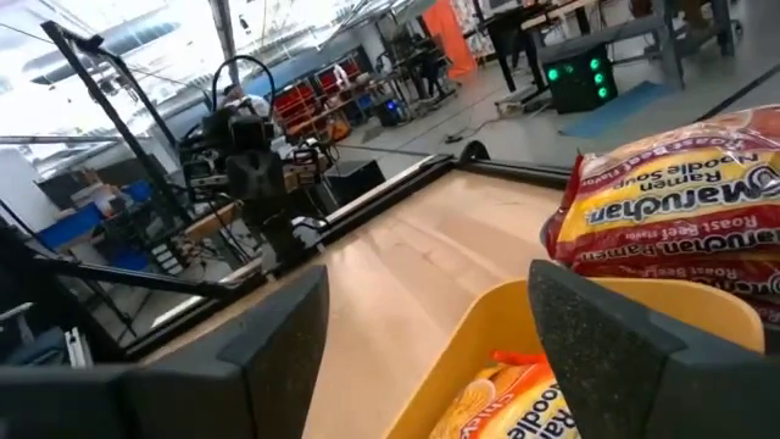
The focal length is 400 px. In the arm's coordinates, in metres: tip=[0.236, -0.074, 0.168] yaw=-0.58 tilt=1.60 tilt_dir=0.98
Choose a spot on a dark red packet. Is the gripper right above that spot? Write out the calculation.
Dark red packet: at (683, 209)
Going straight down, the gripper lands: below the image
Error right in the image ≈ 0.129 m
Error up in the image ≈ 0.107 m
Image right, in the arm's axes = (cos(yaw), sin(yaw)) = (cos(-0.58), sin(-0.58)) = (0.836, -0.548)
Image up, in the arm's axes = (-sin(yaw), cos(yaw)) = (0.548, 0.836)
Move = error right × image right + error up × image up = 0.129 × (0.836, -0.548) + 0.107 × (0.548, 0.836) = (0.166, 0.019) m
Target = tip + move = (0.236, -0.074) + (0.166, 0.019) = (0.402, -0.055) m
Distance to move = √(0.166² + 0.019²) = 0.167 m
Lined up (within 0.02 m)? 0.167 ≥ 0.02, so no
